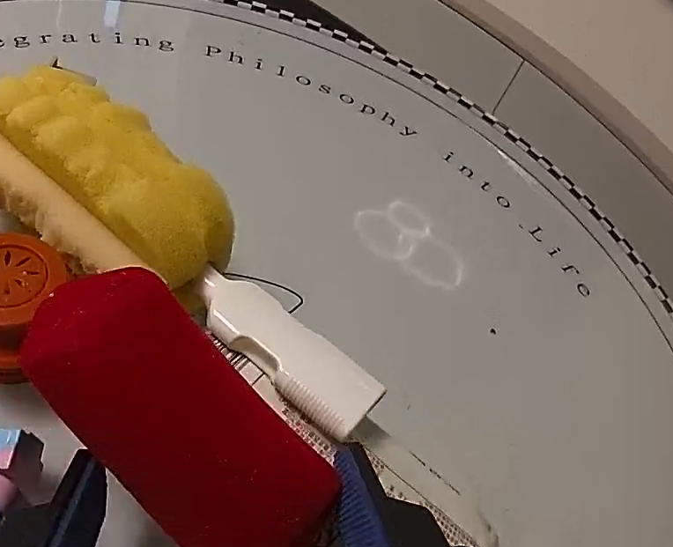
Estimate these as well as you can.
**What's the depth to the surface at (60, 535)? I need it in mm. No need to be exact.**
74

**If I'm looking through this camera, how far away is the surface at (469, 314)? I need it in mm. No need to be exact.**
248

**Report the depth value at the surface at (172, 464). I need it in mm. No need to be exact.**
98

**Guess how far the surface at (123, 408) is from the lens. I need it in mm. No need to be exact.**
95

**Range to the surface at (602, 193)? I need it in mm. No need to be exact.**
1000

